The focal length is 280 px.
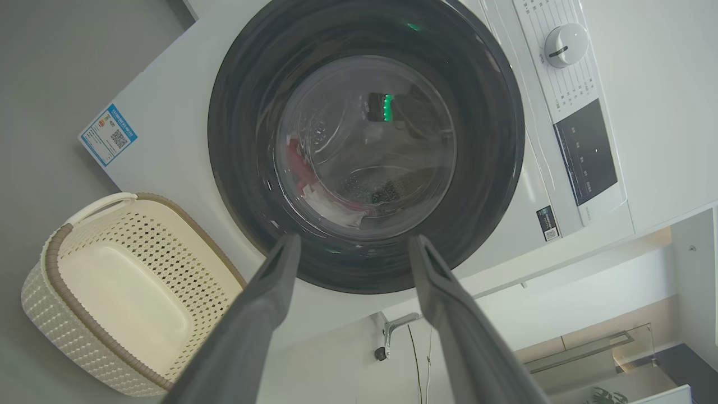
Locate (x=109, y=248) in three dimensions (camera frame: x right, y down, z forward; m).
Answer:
(-0.400, 0.049, 0.418)

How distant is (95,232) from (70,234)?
0.180 ft

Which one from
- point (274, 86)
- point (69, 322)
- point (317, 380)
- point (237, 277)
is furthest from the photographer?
point (317, 380)

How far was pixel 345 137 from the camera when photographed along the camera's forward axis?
1.541 ft

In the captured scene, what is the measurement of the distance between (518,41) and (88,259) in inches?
26.30

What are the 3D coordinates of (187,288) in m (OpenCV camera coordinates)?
(-0.318, 0.131, 0.495)

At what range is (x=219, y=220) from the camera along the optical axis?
1.551 ft

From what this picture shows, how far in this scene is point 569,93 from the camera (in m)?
0.319

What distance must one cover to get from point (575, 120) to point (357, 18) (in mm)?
303

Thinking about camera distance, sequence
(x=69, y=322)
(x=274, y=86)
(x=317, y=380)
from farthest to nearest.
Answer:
(x=317, y=380) → (x=274, y=86) → (x=69, y=322)

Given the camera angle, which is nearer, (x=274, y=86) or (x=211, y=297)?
(x=274, y=86)

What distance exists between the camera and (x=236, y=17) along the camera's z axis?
368 millimetres

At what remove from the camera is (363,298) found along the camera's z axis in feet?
1.721

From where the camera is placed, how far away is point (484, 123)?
34.1cm

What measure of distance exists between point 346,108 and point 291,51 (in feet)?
0.376

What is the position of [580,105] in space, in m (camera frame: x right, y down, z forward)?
(0.269, -0.138, 0.324)

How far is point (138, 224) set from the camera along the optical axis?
42.1cm

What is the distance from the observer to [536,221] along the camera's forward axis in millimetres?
408

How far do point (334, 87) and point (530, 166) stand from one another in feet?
1.013

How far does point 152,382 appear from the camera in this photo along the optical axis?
0.330 m

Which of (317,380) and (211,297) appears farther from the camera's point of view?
(317,380)

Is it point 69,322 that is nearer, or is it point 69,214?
point 69,322

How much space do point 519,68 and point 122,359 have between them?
1.909 feet
